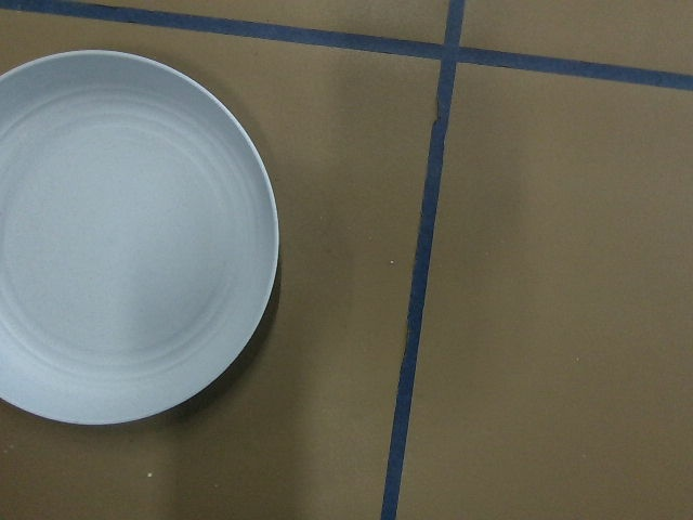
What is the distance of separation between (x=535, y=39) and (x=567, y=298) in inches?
6.73

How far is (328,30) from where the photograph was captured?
0.327m

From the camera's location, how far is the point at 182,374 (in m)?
0.316

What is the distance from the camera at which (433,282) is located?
0.331m

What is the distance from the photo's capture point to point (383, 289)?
33.2 centimetres

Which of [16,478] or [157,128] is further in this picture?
[16,478]

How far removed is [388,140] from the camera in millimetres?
328

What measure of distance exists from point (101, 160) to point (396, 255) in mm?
199

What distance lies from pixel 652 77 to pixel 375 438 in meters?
0.300

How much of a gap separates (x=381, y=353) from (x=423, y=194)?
109mm

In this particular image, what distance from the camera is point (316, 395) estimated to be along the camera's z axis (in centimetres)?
33.5

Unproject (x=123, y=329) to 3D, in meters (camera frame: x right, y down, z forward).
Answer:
(-0.144, 0.046, 0.322)

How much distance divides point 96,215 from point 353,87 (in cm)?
18.5

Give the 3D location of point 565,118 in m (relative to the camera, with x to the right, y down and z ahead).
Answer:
(0.143, -0.091, 0.326)

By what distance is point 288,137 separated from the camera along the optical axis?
1.083ft

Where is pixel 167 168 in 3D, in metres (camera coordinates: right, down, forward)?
(-0.115, -0.057, 0.319)

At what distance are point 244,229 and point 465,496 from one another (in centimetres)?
23.0

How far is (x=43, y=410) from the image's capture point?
31.0cm

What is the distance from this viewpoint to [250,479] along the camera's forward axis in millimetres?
336
